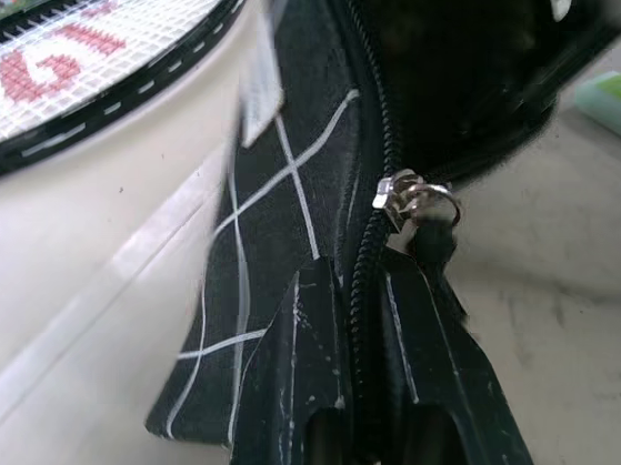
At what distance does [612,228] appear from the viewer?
160 millimetres

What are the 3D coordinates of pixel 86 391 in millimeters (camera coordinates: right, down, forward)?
(-80, 57, 153)

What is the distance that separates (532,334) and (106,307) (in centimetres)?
16.0

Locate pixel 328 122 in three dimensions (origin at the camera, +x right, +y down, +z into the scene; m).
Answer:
(0.004, -0.028, 0.111)

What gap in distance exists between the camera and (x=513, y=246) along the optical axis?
164 mm

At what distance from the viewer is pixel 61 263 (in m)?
0.20

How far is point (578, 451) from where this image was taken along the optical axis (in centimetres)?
11.5

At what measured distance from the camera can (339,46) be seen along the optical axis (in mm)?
106

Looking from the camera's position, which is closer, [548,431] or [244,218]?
[548,431]

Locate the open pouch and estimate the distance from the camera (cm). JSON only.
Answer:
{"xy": [289, 223], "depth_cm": 12.3}

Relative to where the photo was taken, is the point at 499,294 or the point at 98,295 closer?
the point at 499,294

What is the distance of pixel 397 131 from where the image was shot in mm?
87

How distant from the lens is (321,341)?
63 millimetres

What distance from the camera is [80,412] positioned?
0.15 metres

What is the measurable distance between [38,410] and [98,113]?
162 mm

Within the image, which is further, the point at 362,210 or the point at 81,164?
the point at 81,164

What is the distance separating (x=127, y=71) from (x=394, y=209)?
0.27 m

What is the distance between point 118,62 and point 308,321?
30.2 centimetres
